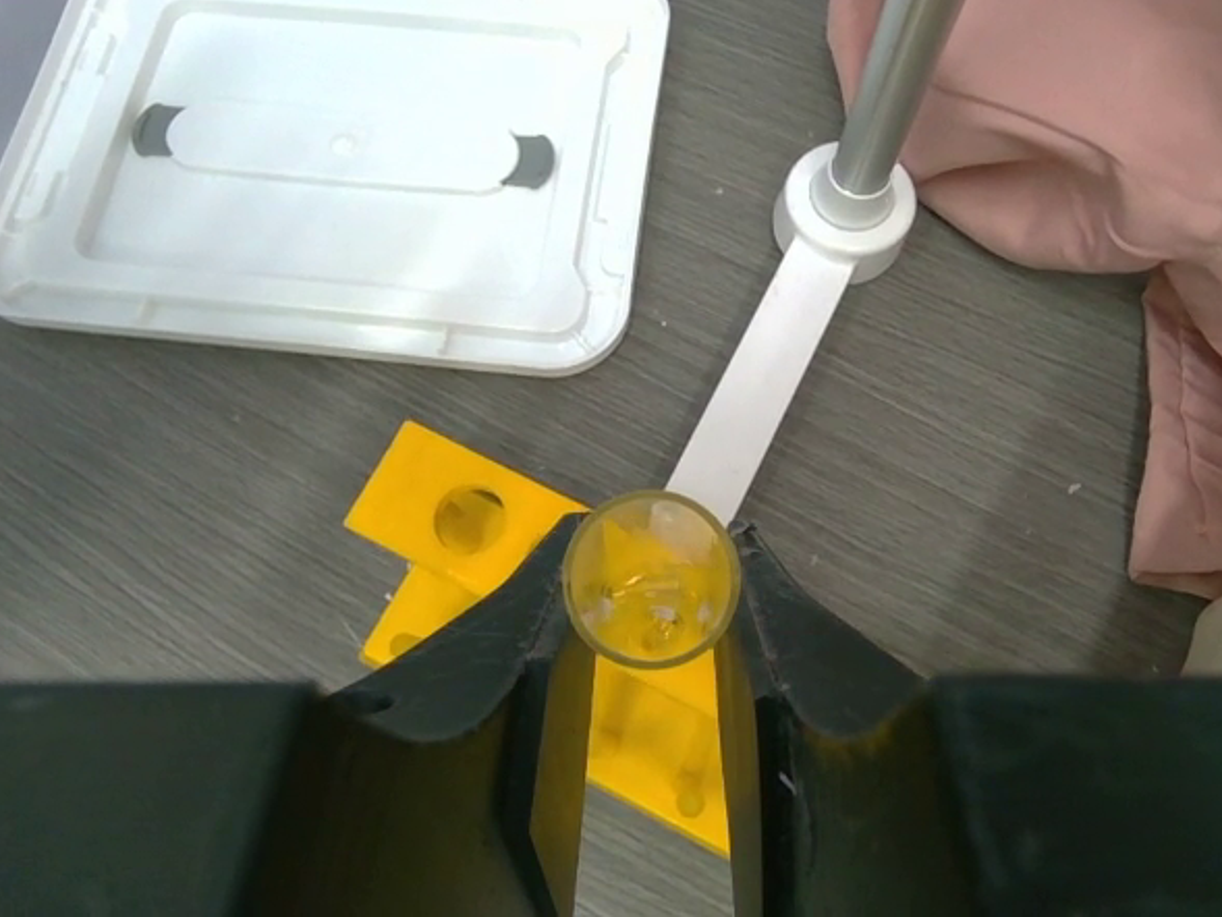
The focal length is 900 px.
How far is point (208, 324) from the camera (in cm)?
38.4
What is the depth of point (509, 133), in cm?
42.3
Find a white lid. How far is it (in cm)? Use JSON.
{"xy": [366, 200], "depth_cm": 41.1}
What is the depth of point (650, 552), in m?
0.126
